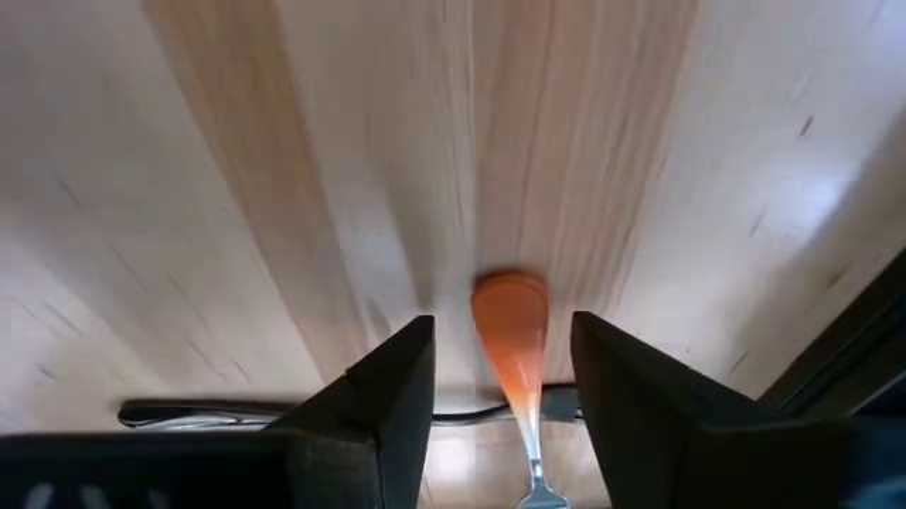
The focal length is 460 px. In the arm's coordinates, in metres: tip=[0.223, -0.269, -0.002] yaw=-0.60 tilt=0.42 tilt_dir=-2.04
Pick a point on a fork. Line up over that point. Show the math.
Fork: pixel (514, 340)
Where the gripper would land: (505, 331)
Error right in the picture: about 0.002 m
Error up in the picture: about -0.003 m
Picture right, in the arm's axes = (cos(yaw), sin(yaw)) = (cos(-0.60), sin(-0.60)) = (0.825, -0.565)
Picture up, in the arm's axes = (-sin(yaw), cos(yaw)) = (0.565, 0.825)
Move = error right * picture right + error up * picture up = 0.002 * (0.825, -0.565) + (-0.003) * (0.565, 0.825) = (0.000, -0.004) m
Target = tip + move = (0.223, -0.269) + (0.000, -0.004) = (0.223, -0.273) m
Length of the move = sqrt(0.000^2 + (-0.004)^2) = 0.004 m
Lined up already (within 0.02 m)? 0.004 < 0.02, so yes
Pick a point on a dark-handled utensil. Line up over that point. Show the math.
Dark-handled utensil: pixel (213, 413)
Where the gripper would land: (505, 331)
Error right in the picture: about -0.090 m
Error up in the picture: about -0.051 m
Picture right, in the arm's axes = (cos(yaw), sin(yaw)) = (cos(-0.60), sin(-0.60)) = (0.825, -0.565)
Picture up, in the arm's axes = (-sin(yaw), cos(yaw)) = (0.565, 0.825)
Move = error right * picture right + error up * picture up = -0.090 * (0.825, -0.565) + (-0.051) * (0.565, 0.825) = (-0.103, 0.009) m
Target = tip + move = (0.223, -0.269) + (-0.103, 0.009) = (0.120, -0.260) m
Length of the move = sqrt((-0.103)^2 + 0.009^2) = 0.103 m
Lined up already (within 0.02 m)? 0.103 >= 0.02, so no
